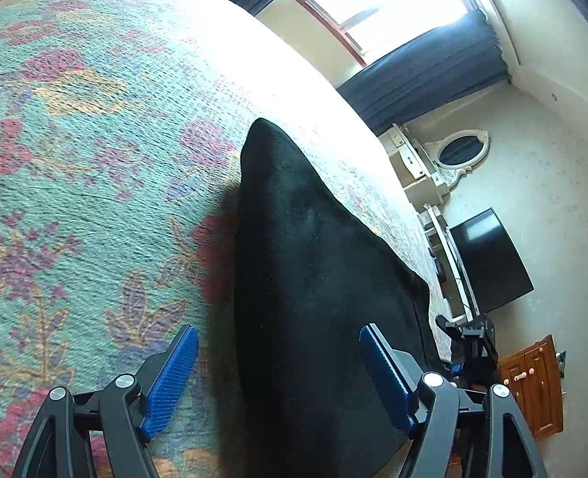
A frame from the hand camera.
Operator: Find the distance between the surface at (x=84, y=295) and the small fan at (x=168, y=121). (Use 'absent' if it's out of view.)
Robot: absent
Operator: Guess how far the television at (x=489, y=261) is from the lens. (Use 'absent' if it's out of view.)
Robot: Approximately 160.6 cm.
Operator: Depth reading at the black pants at (x=311, y=299)? (Use 'absent' if it's out of view.)
Robot: It's roughly 14.9 cm from the lens.
Operator: How far do you reckon the surface at (x=169, y=76) is from the surface at (x=457, y=205)?
Robot: 279.7 cm or so.
Operator: Is the distance from the camera to the surface at (x=343, y=75) greater than the distance to the floral bedspread at (x=66, y=189)? (Use 'absent' if it's out of view.)
Robot: yes
